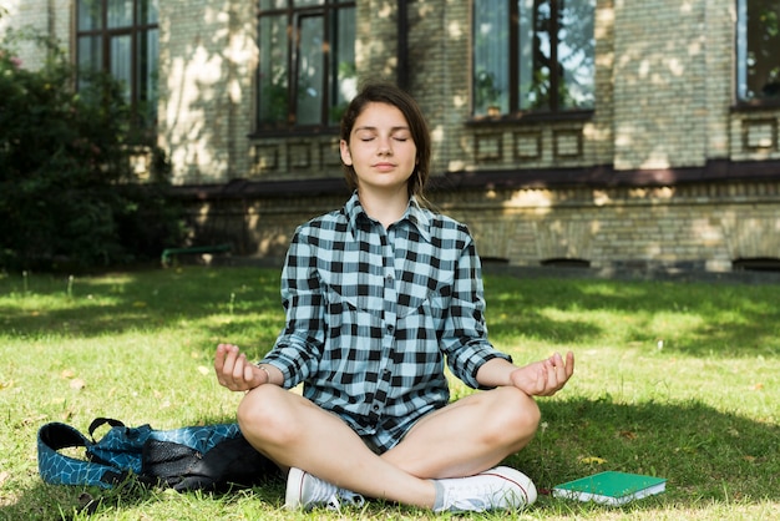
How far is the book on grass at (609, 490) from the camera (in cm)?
337.9
